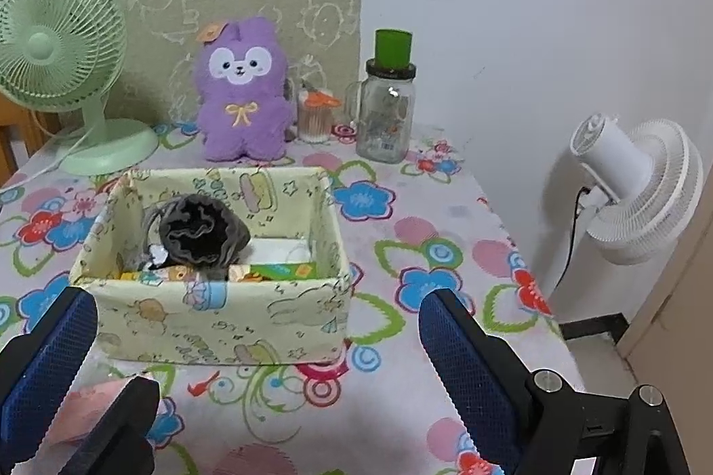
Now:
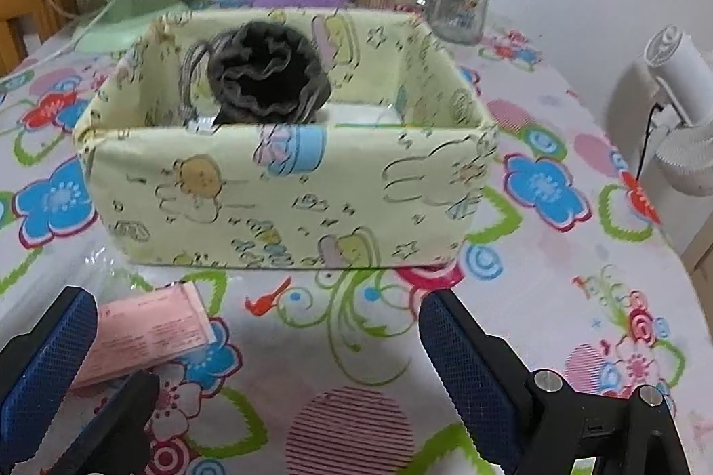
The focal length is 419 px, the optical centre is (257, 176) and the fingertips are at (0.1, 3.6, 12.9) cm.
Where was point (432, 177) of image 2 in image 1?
[304, 310]
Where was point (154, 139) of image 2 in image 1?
[121, 287]
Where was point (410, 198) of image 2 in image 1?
[291, 322]
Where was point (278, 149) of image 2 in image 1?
[198, 296]
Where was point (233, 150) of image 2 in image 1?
[170, 296]
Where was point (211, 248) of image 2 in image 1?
[163, 351]
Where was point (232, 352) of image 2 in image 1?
[178, 420]
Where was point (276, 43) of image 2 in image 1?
[204, 213]
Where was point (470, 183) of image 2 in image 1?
[334, 311]
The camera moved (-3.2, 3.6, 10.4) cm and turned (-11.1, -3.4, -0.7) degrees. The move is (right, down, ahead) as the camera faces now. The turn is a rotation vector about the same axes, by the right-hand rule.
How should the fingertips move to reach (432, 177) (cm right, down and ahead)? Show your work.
Match in image 1: (304, 310)
Lens distortion: too large to triangulate
Depth ~ 17.6 cm
Right of the camera ~ 7.9 cm
Down from the camera ~ 0.1 cm
Offset = (right, down, depth) - fingertips = (7.9, 0.1, 17.6) - (0.1, 3.6, 12.9) = (7.8, -3.5, 4.7) cm
Would the fingertips close on that exact spot? no
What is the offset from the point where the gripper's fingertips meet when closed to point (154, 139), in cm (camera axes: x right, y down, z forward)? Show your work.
Match in image 1: (121, 287)
Lens distortion: too large to triangulate
Depth ~ 17.0 cm
Right of the camera = (x - centre x) * depth / focal length = (154 - 257) * 17.0 / 419 = -4.2 cm
Down from the camera = (y - centre y) * depth / focal length = (139 - 176) * 17.0 / 419 = -1.5 cm
Offset = (right, down, depth) - fingertips = (-4.2, -1.5, 17.0) - (0.1, 3.6, 12.9) = (-4.3, -5.1, 4.1) cm
Would the fingertips close on that exact spot? no
